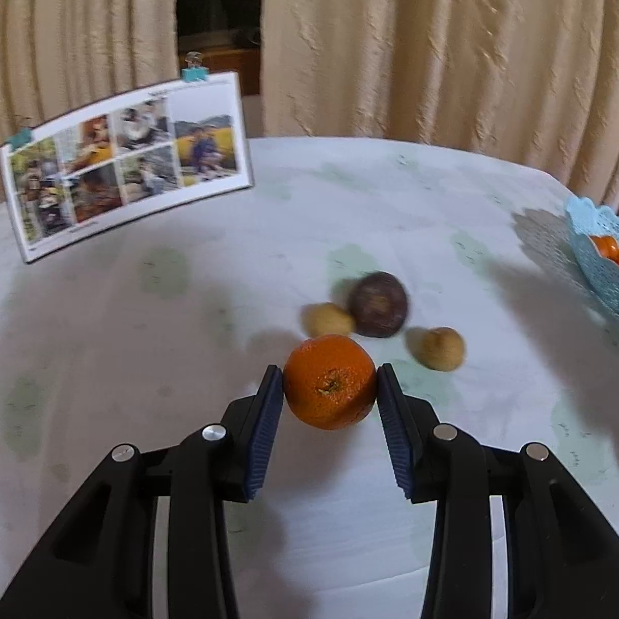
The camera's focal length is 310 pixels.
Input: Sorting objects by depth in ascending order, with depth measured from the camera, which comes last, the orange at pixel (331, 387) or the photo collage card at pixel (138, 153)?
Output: the photo collage card
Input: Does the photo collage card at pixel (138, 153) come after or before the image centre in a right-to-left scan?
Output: after
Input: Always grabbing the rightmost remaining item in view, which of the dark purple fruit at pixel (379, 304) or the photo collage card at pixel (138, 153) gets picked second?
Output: the photo collage card
